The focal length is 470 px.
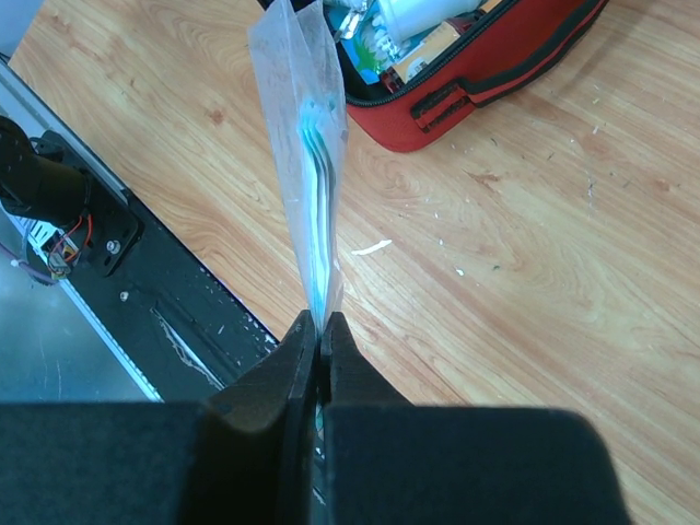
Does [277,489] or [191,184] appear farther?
[191,184]

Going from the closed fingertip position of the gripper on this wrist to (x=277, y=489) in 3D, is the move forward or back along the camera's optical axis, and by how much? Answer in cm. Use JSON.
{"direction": "back", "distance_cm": 9.4}

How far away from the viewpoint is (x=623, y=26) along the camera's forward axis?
32.4 centimetres

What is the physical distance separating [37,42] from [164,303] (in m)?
0.403

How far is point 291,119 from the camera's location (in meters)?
0.130

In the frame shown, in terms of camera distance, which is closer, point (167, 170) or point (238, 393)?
point (238, 393)

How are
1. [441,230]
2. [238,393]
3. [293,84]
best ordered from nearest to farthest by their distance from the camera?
[238,393]
[293,84]
[441,230]

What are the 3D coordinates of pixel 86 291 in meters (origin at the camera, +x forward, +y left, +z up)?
(0.484, 0.275, -0.030)

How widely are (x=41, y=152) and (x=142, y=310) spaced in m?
0.238

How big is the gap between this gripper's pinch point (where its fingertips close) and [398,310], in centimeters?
21.7

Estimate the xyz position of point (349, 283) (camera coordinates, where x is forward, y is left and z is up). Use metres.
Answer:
(0.378, 0.001, -0.017)

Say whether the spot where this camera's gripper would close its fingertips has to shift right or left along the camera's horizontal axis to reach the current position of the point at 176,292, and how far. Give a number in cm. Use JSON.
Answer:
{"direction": "left", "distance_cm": 15.5}

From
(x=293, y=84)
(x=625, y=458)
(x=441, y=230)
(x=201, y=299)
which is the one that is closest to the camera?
(x=293, y=84)

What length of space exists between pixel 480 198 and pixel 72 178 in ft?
1.288

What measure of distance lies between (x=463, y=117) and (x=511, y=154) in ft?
0.149

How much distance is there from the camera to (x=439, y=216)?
35.7cm

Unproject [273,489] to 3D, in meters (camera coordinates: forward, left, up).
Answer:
(0.055, 0.009, -0.027)

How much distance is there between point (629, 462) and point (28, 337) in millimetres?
573

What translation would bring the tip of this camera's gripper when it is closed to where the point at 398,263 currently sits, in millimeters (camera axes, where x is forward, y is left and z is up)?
(216, -46, 18)

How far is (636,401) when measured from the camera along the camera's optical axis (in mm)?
296

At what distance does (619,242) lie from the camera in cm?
31.0

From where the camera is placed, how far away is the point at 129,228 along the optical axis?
18.29 inches

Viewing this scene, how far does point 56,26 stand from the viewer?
564 mm

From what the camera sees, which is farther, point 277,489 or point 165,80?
point 165,80

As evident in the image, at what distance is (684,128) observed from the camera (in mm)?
304

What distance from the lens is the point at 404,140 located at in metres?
0.345

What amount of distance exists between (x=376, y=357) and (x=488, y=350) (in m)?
0.083
